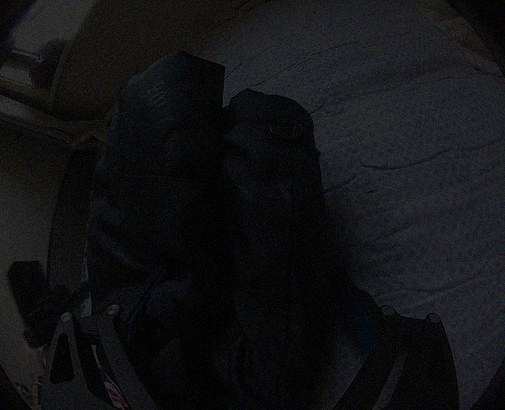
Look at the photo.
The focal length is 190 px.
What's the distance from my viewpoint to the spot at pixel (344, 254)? 3.9in.
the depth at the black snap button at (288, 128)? 2.8in.
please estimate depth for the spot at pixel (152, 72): 3.2in.
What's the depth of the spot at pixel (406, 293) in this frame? 2.8in.
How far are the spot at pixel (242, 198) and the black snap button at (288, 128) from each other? 1.3in.
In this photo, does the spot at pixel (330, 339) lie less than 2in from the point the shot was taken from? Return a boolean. False
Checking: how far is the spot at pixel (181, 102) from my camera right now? 3.0in.
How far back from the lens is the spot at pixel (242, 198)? 2.9in.
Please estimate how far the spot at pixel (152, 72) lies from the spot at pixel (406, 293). 7.4in.
